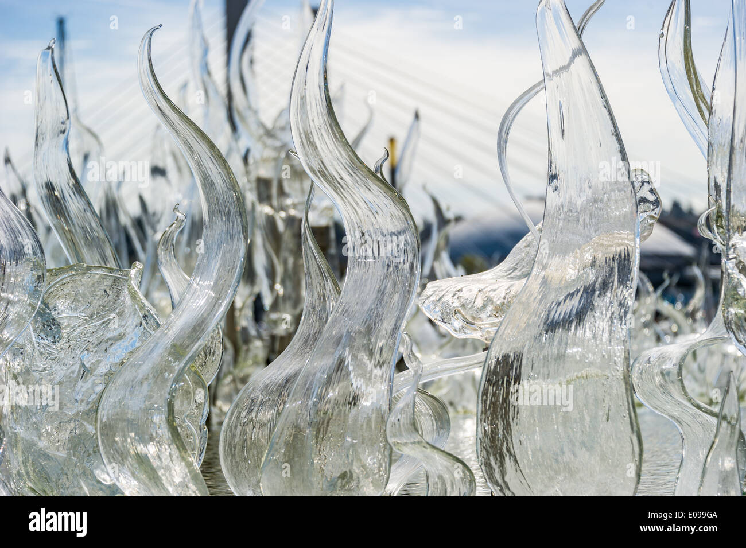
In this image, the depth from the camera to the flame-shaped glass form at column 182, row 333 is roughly 58.7 inches.
